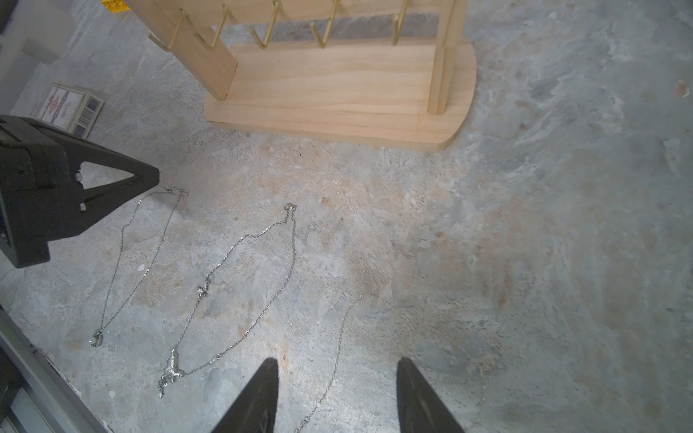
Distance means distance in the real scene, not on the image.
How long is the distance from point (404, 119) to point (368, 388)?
0.610ft

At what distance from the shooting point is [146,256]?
0.832ft

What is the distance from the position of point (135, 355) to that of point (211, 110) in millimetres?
235

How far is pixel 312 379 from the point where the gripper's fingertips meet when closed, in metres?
0.102

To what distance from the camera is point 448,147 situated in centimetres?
19.0

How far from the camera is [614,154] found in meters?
0.157

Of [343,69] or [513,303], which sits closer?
[513,303]

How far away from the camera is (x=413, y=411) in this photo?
0.074 meters

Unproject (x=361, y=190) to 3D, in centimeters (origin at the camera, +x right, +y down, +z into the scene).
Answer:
(2.1, -3.0, 20.3)

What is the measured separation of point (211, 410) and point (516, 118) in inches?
12.52

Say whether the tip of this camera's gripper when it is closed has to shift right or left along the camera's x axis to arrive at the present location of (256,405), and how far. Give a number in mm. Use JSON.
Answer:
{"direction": "left", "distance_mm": 23}

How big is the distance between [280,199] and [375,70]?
0.131m

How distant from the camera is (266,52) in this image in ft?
0.799

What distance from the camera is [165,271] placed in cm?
24.2

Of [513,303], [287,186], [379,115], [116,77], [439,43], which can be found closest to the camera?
[439,43]

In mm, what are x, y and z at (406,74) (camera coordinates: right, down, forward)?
(57, -116, 196)

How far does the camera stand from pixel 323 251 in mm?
200

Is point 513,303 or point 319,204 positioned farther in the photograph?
point 319,204

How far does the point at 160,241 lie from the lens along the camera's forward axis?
253 millimetres

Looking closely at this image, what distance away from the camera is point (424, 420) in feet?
0.215

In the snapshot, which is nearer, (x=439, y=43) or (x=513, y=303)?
(x=439, y=43)

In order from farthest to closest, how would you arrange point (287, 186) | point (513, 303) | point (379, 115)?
point (287, 186) > point (379, 115) > point (513, 303)

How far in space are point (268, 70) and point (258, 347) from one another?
0.778ft

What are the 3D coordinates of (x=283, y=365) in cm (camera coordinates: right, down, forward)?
(-4.0, 9.9, 18.9)

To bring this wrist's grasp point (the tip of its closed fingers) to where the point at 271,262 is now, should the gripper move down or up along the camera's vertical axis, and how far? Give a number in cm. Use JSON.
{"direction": "up", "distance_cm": 2.4}

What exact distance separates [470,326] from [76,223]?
0.295m

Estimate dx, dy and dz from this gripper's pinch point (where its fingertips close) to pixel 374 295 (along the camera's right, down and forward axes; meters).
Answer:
(0.028, -0.005, 0.086)
